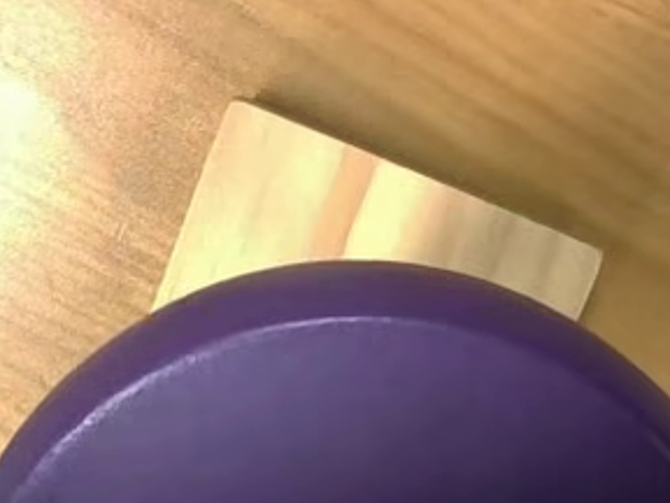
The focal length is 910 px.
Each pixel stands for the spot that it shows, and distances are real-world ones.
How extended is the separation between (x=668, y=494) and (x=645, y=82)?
13.7 cm

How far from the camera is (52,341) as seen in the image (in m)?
0.209

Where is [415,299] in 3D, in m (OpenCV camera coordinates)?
(0.007, 0.004, 0.081)

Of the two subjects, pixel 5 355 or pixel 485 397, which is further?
pixel 5 355

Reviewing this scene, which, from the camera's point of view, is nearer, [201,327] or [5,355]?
[201,327]

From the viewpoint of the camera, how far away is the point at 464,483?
8.0cm

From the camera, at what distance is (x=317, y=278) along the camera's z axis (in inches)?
3.34

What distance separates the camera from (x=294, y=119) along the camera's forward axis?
19.9 cm

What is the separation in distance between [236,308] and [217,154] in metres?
0.105

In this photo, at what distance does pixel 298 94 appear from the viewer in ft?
0.651

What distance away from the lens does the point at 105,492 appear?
0.080 m

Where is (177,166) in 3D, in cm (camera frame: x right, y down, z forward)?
(-3.5, -1.9, 20.2)

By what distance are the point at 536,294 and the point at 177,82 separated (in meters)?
0.089

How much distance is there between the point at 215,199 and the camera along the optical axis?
7.25 inches

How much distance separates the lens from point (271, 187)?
0.602ft

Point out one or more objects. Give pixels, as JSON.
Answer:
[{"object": "purple ring", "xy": [350, 397]}]

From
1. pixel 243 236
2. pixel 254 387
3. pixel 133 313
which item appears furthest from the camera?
pixel 133 313

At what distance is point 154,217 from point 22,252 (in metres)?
0.031
